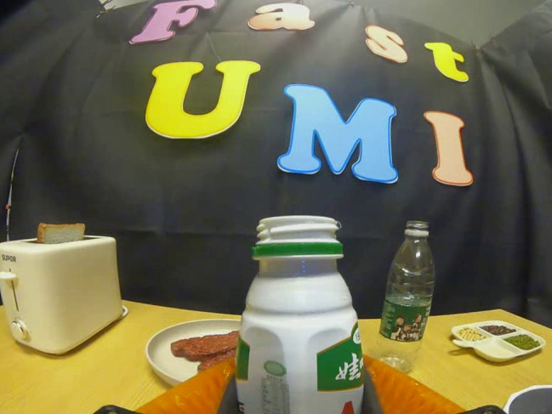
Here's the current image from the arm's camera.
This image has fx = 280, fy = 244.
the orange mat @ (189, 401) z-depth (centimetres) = 7.9
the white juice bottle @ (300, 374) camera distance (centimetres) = 8.1
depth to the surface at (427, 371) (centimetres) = 25.0
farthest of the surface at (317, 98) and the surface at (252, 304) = surface at (317, 98)
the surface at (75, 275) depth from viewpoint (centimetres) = 28.5
